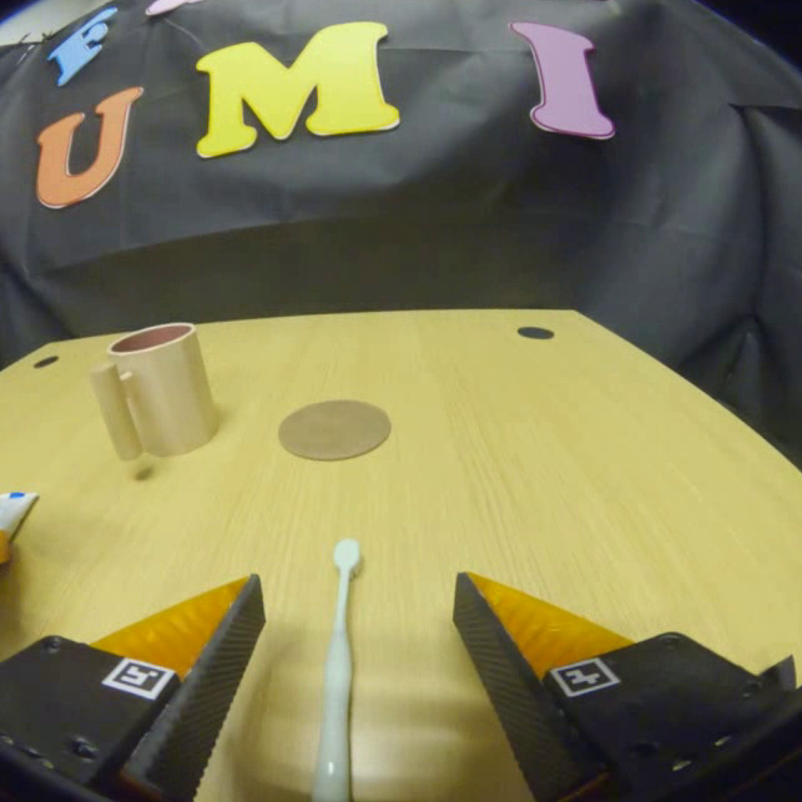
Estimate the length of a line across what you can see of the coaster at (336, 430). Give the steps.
True size ≈ 8.9 cm
Edges: (278, 430), (391, 430)
Size in pixels = 391 - 278 = 113 px
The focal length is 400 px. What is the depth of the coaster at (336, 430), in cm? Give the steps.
Depth = focal length · true size / size in pixels = 400 · 8.9 / 113 = 31.5 cm
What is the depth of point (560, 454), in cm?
26.2
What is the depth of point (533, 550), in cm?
18.7
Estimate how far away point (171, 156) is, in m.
0.524
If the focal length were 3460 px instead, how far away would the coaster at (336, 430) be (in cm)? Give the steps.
Depth = focal length · true size / size in pixels = 3460 · 8.9 / 113 = 272.5 cm
